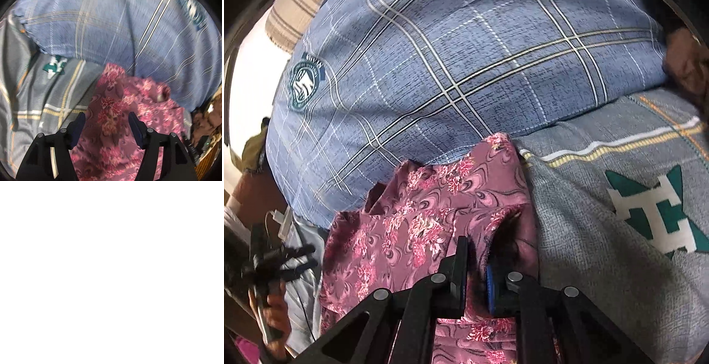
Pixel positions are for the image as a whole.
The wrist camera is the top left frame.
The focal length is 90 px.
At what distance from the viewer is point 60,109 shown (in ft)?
0.49

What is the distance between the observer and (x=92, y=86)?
0.625 ft

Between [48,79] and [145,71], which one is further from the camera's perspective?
[145,71]

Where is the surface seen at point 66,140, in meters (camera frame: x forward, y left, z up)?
(0.063, 0.039, -0.045)

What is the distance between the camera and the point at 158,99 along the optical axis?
238 millimetres

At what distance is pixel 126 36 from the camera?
5.49 inches

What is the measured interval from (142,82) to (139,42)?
0.373 ft

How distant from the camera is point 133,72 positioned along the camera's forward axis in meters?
0.21

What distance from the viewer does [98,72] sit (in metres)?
0.20

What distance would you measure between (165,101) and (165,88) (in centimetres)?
5.1

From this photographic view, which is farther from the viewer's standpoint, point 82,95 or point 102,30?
point 82,95

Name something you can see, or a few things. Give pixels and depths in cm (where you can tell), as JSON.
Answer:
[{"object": "grey sheet", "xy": [41, 97], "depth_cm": 13.9}, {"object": "garment", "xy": [118, 125]}, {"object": "blue pillow", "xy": [125, 34], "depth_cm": 13.7}]

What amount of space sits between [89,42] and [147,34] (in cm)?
12.4

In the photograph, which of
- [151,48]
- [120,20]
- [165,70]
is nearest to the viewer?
[120,20]

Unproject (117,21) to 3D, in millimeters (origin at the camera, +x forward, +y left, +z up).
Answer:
(118, -16, 133)

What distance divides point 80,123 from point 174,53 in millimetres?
242

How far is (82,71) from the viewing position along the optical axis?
19.4cm

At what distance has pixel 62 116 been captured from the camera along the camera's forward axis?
14.7 centimetres
